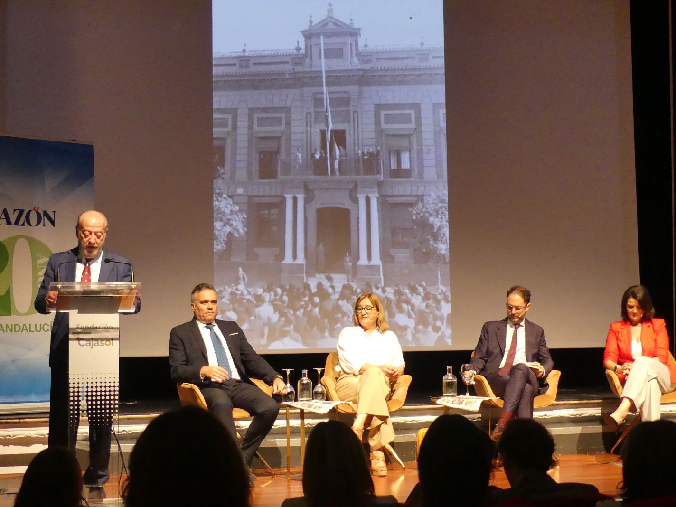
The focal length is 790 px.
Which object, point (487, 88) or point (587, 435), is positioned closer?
point (587, 435)

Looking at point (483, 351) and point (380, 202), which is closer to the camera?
point (483, 351)

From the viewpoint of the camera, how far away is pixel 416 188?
21.2 ft

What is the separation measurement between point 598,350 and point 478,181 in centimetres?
180

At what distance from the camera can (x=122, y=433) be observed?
5230 millimetres

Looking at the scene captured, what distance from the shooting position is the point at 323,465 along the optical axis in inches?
67.2

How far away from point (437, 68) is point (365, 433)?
3.16m

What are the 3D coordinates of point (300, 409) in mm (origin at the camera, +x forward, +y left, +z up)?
(4906, 230, -969)

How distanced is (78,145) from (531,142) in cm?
361

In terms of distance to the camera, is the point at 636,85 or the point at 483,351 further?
the point at 636,85

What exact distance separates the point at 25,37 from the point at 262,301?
8.96ft

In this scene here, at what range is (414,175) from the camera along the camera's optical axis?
21.2ft

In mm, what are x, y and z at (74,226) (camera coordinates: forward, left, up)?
(5416, 1781, 185)

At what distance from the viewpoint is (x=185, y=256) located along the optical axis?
631cm

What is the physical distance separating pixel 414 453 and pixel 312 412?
746mm

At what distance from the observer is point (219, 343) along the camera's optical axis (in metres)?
4.88

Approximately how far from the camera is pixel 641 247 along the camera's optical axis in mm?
6780

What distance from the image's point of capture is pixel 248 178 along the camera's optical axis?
20.9ft

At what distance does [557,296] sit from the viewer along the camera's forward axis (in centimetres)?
662

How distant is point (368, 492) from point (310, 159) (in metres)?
4.87

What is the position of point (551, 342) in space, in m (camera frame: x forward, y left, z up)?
(6.60, -1.80, -0.76)
